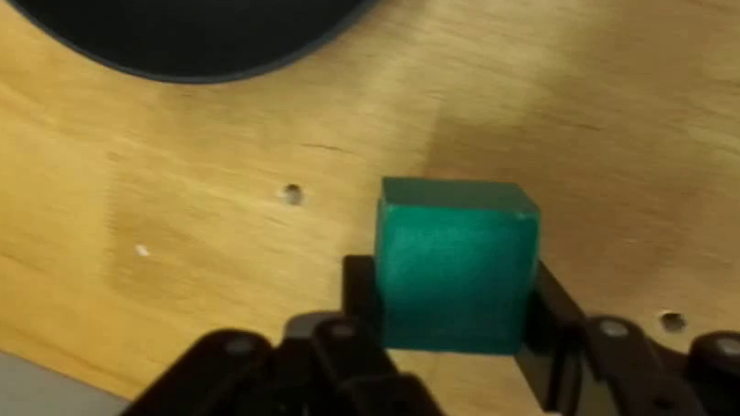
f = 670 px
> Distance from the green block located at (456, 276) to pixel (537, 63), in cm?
Around 12.1cm, point to point.
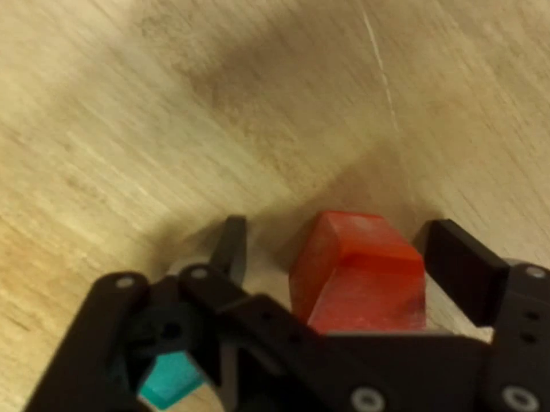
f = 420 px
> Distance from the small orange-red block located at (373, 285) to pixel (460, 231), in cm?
Around 4.4cm, point to point.
